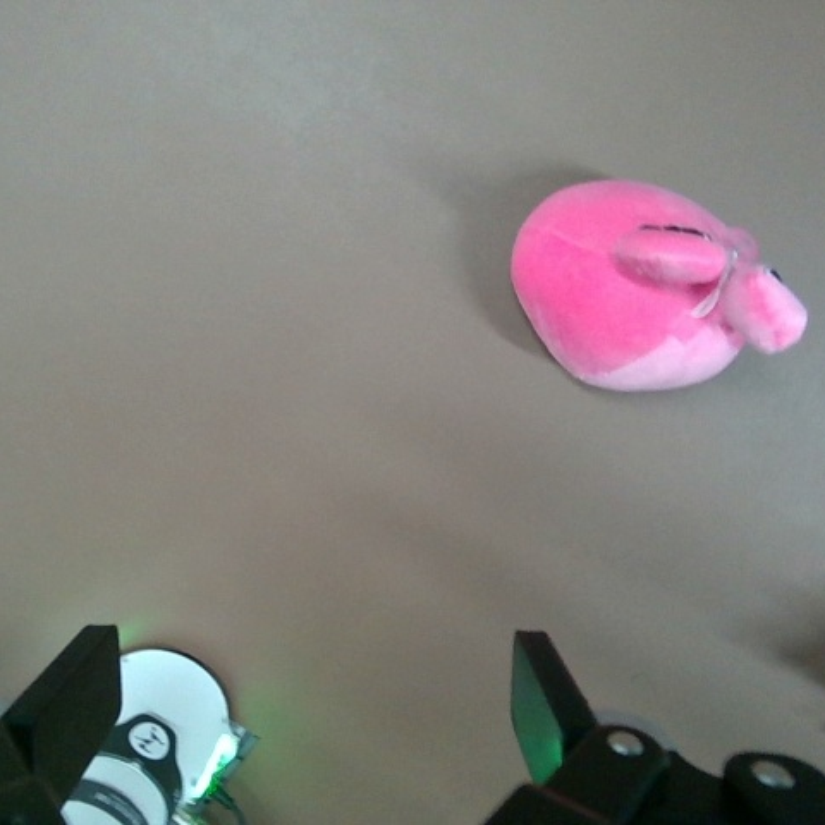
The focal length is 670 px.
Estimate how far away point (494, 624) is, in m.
0.658
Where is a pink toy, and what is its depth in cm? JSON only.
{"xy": [641, 293], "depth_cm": 43.6}
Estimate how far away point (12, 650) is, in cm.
72.4
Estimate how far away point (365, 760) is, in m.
0.713
